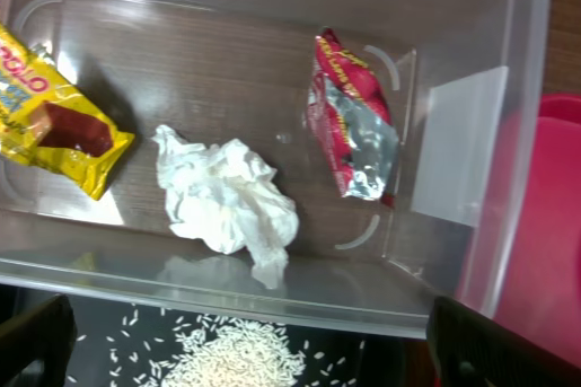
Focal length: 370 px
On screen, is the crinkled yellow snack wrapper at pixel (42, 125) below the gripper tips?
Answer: no
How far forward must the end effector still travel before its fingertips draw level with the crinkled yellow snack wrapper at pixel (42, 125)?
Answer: approx. 0.134 meters
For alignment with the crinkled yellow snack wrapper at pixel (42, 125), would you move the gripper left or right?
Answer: left
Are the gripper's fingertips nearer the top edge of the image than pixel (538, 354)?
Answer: yes
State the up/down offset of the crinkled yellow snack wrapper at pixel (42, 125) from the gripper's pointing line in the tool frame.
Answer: up: 0.010 meters
